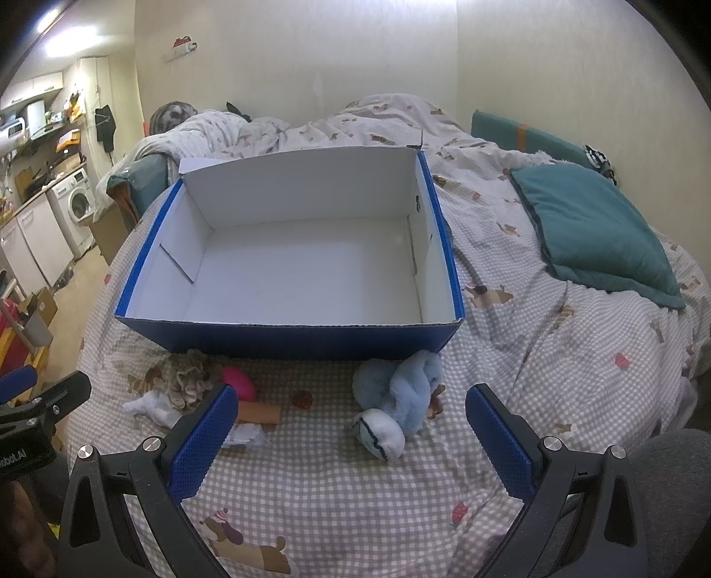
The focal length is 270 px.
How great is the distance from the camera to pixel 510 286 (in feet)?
1.160

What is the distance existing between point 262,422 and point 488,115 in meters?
1.643

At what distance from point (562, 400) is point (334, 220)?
378 millimetres

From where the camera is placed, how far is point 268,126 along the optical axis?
1114mm

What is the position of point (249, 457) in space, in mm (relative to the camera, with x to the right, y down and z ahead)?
(-94, 135, 208)

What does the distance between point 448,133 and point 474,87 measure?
665 mm

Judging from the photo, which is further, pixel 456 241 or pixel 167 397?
pixel 456 241

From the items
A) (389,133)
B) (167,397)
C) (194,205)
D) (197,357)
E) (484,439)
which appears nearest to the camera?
(484,439)

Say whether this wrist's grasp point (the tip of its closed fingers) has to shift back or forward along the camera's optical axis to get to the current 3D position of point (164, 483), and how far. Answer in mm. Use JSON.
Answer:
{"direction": "back", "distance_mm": 81}

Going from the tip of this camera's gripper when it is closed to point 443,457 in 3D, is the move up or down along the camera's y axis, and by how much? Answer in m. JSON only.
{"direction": "down", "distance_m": 0.085}

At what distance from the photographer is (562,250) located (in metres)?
0.357

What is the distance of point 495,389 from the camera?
0.236 meters

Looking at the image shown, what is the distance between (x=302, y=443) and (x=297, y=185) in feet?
1.030

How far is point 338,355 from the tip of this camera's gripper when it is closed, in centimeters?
13.9

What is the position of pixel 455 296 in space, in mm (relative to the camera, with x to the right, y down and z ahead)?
(80, -9, 203)

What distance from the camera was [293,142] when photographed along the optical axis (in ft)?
3.467

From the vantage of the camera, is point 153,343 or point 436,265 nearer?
point 436,265

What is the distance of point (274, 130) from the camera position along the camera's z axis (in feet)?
3.716

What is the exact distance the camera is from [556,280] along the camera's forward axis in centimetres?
34.7

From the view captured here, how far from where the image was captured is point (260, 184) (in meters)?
0.336

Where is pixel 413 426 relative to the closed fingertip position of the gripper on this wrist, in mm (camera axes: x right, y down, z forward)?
(46, 55, 67)

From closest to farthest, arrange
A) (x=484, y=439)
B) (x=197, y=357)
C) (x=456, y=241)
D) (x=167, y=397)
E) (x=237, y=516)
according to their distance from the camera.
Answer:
1. (x=484, y=439)
2. (x=237, y=516)
3. (x=167, y=397)
4. (x=197, y=357)
5. (x=456, y=241)

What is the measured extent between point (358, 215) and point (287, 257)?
0.399 ft

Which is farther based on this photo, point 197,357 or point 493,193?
point 493,193

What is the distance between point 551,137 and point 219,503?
4.642ft

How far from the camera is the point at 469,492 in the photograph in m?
0.172

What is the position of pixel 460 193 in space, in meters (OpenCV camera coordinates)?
(0.259, -0.278, 0.583)
